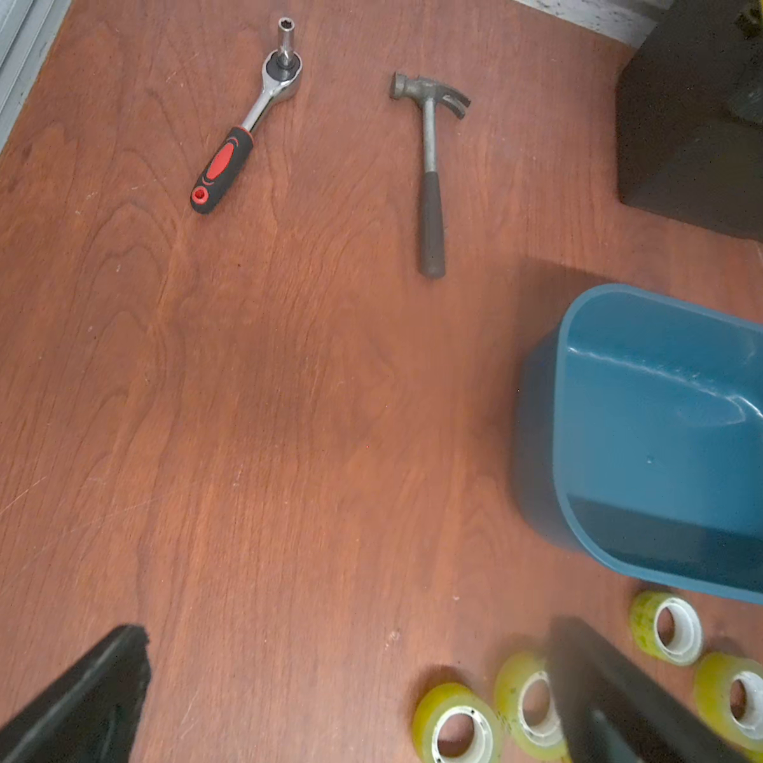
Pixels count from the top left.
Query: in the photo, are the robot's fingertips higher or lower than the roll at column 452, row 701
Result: Higher.
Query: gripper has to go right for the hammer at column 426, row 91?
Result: Yes.
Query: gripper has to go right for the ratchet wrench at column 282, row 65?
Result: No.
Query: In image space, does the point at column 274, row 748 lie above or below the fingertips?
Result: Below.
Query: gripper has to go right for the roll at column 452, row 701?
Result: Yes.
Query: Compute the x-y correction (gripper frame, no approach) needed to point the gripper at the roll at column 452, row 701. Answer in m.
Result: 0.058 m right and 0.173 m down.
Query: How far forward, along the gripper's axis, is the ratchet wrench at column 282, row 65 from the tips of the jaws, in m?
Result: 0.343 m.
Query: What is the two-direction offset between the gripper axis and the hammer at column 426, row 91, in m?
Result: 0.062 m right and 0.136 m up.
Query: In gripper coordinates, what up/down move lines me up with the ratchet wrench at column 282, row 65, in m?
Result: 0.150 m up.
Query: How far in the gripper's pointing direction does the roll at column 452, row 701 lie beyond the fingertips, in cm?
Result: 8.3 cm.
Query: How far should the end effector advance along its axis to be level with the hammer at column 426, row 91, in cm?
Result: 36.0 cm.
